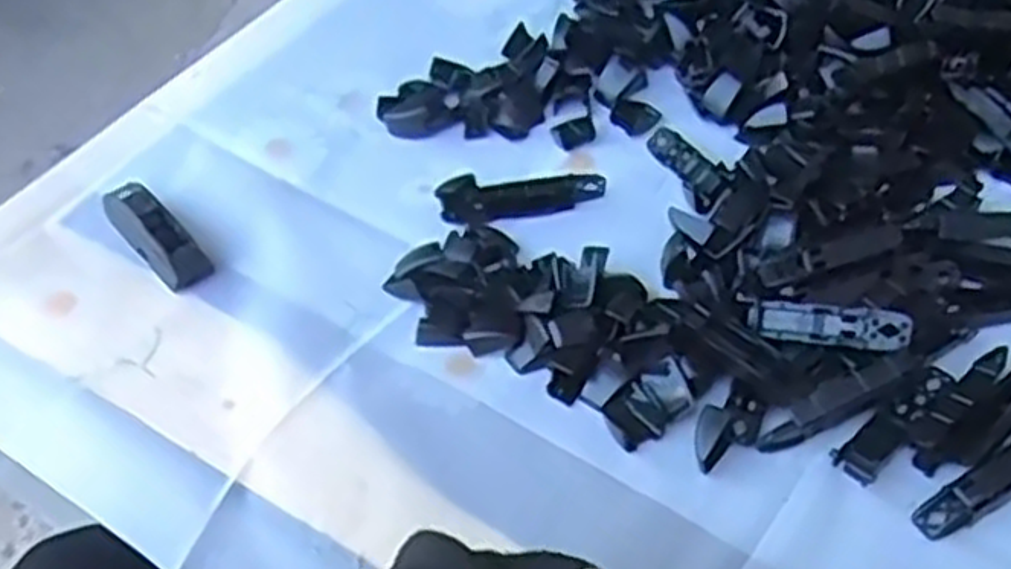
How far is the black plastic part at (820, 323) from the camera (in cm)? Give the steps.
Edge pixels: (747, 316), (913, 333)
Real span ≈ 6.6 cm
Span in pixels = √((913 − 747)² + (333 − 316)²) = 167 px
Focal length ≈ 1020 px
Depth = focal length × real span / span in pixels = 1020 × 6.6 / 167 = 40.3 cm
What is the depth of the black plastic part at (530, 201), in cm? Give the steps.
Edge pixels: (434, 194), (604, 194)
Real span ≈ 8.0 cm
Span in pixels = 604 − 434 = 170 px
Depth = focal length × real span / span in pixels = 1020 × 8.0 / 170 = 48.0 cm
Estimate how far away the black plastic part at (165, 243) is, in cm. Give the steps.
Edge pixels: (115, 189), (200, 282)
Real span ≈ 5.9 cm
Span in pixels = √((200 − 115)² + (282 − 189)²) = 126 px
Depth = focal length × real span / span in pixels = 1020 × 5.9 / 126 = 47.8 cm
